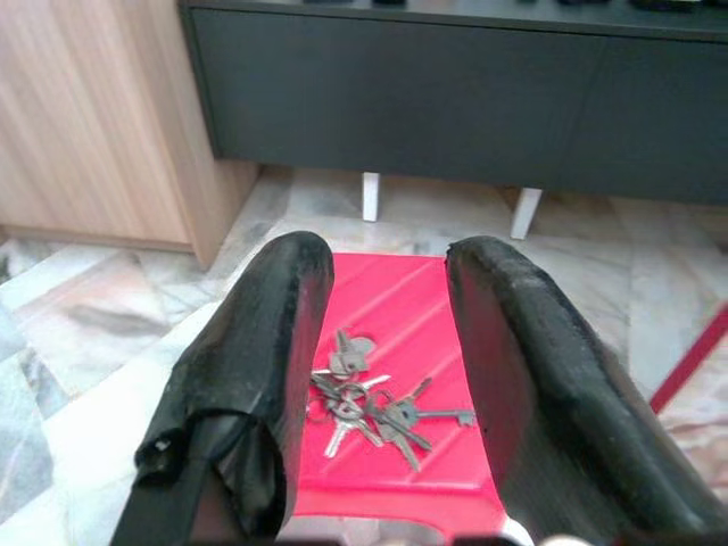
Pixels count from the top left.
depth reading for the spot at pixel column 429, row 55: 86.3 cm
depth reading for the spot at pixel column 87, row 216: 104.1 cm
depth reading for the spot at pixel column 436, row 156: 99.6 cm
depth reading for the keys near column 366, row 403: 38.0 cm
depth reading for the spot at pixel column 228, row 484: 6.1 cm
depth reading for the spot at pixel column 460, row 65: 86.8 cm
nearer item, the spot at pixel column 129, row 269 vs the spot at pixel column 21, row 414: the spot at pixel column 21, row 414
